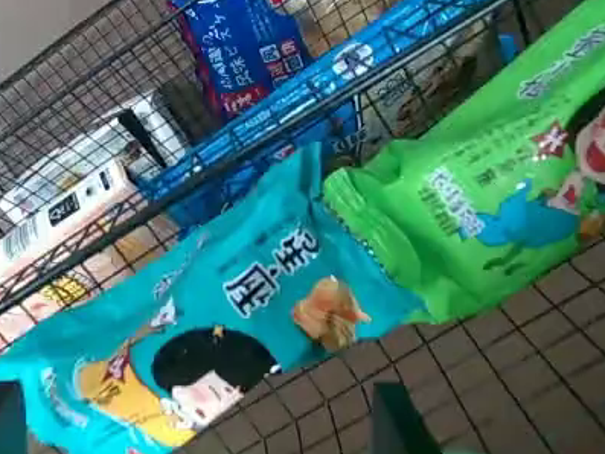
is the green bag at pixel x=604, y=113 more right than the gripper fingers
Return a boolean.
true
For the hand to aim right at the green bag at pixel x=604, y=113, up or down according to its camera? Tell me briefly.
Up, toward the green bag at pixel x=604, y=113.
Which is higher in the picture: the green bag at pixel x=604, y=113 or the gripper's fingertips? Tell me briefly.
The green bag at pixel x=604, y=113 is higher in the picture.
